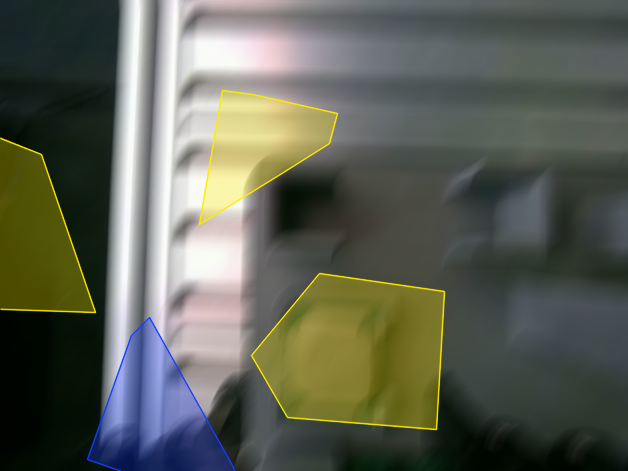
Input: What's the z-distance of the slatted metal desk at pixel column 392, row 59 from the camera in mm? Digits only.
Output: 217
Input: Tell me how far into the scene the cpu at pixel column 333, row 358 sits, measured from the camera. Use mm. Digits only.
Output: 192
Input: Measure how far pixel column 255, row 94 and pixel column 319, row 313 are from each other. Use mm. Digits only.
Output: 128
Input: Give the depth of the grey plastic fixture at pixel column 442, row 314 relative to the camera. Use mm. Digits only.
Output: 207
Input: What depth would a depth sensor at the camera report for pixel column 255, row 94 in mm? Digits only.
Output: 222
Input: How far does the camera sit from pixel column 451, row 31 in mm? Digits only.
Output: 217
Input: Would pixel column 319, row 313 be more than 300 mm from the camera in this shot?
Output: Nope
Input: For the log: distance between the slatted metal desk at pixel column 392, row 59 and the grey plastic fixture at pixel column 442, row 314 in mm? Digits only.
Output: 143
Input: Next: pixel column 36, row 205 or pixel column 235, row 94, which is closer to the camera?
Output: pixel column 235, row 94
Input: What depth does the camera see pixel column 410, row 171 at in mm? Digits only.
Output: 210
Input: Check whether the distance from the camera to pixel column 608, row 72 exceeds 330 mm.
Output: Nope
